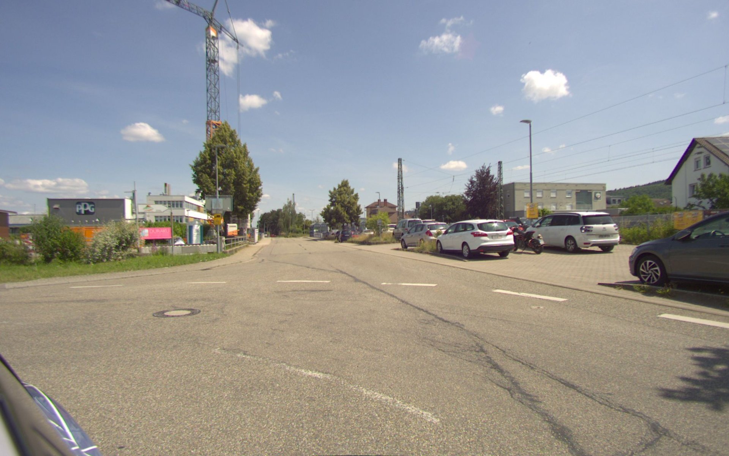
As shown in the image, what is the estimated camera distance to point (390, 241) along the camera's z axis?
30.3 m

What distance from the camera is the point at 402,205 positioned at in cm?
5348

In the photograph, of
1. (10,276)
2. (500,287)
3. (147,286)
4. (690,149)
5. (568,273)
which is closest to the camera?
(500,287)

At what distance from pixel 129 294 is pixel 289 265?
8.35m

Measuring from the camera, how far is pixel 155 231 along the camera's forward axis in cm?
4143

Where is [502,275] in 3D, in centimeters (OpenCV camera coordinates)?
(388, 129, 1021)

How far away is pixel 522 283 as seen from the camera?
908cm

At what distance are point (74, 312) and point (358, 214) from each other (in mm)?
54603

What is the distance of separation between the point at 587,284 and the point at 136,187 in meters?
22.8

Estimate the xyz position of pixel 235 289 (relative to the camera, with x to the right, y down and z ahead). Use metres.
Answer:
(-3.15, 1.55, 9.66)

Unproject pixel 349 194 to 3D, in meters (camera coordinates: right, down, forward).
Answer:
(-1.51, -5.15, 63.11)

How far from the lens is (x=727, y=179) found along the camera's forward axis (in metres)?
32.3

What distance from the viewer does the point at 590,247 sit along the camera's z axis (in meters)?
14.9

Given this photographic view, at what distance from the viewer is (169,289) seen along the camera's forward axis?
32.8 feet

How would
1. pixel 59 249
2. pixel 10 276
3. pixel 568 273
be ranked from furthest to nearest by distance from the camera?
pixel 59 249, pixel 10 276, pixel 568 273

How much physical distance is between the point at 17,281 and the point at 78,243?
6.13 m

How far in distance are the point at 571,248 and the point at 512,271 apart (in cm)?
612

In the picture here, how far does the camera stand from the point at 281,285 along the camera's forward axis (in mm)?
10340

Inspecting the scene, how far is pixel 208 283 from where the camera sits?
439 inches

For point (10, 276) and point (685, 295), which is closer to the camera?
point (685, 295)

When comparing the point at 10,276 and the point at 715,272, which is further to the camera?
the point at 10,276

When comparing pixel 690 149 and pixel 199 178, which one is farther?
pixel 690 149

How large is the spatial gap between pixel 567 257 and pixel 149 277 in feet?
51.4
